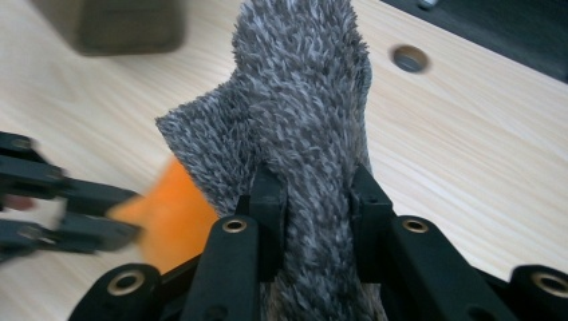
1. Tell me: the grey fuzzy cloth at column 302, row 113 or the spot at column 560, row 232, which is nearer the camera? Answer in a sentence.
Out of the grey fuzzy cloth at column 302, row 113 and the spot at column 560, row 232, closest to the camera is the grey fuzzy cloth at column 302, row 113.
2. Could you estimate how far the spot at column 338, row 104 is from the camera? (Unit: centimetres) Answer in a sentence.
From the lens, the spot at column 338, row 104 is about 8.6 cm away.
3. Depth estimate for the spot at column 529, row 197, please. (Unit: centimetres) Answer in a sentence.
The distance from the camera to the spot at column 529, row 197 is 27.8 cm.
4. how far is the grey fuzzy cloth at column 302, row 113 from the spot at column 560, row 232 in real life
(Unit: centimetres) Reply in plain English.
Straight-line distance, the spot at column 560, row 232 to the grey fuzzy cloth at column 302, row 113: 31.6 cm.
